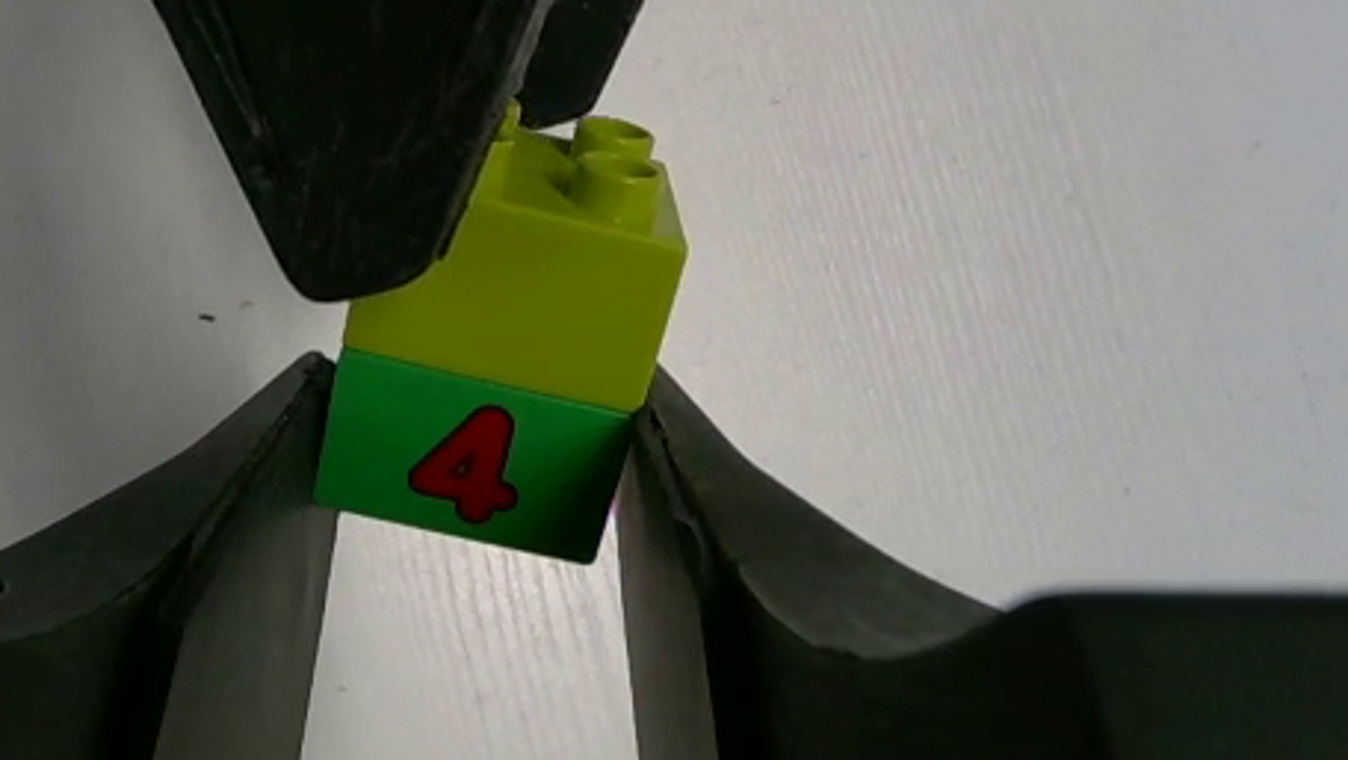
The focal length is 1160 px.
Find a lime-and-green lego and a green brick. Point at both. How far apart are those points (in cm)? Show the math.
Lime-and-green lego: at (548, 297), depth: about 11.7 cm
Green brick: at (397, 412), depth: about 12.1 cm
Gap across the image: about 2.0 cm
Depth gap = 12.1 - 11.7 = 0.4 cm
Distance = sqrt(gap across the image^2 + depth gap^2) = sqrt(2.0^2 + 0.4^2) = 2.0 cm
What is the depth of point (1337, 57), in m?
0.39
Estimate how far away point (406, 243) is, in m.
0.10
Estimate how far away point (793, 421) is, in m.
0.32
